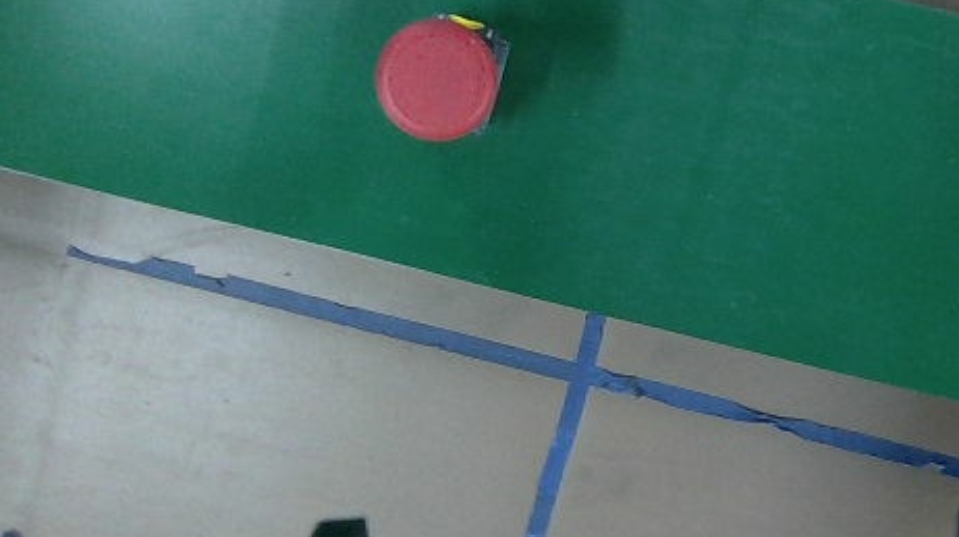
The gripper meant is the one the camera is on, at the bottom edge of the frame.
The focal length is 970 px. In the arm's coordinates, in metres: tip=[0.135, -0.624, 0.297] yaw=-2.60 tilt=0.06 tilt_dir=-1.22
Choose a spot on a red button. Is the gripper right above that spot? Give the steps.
Red button: at (436, 77)
Spot straight below the gripper: (611, 304)
Error right in the image: about -0.056 m
Error up in the image: about 0.087 m
Image right, in the arm's axes = (cos(yaw), sin(yaw)) = (cos(-2.60), sin(-2.60)) = (-0.857, -0.516)
Image up, in the arm's axes = (-sin(yaw), cos(yaw)) = (0.516, -0.857)
Move = error right * image right + error up * image up = -0.056 * (-0.857, -0.516) + 0.087 * (0.516, -0.857) = (0.093, -0.046) m
New position = tip + move = (0.135, -0.624) + (0.093, -0.046) = (0.228, -0.670) m
Distance to move = sqrt(0.093^2 + (-0.046)^2) = 0.104 m
Lined up (within 0.02 m)? 0.104 >= 0.02, so no
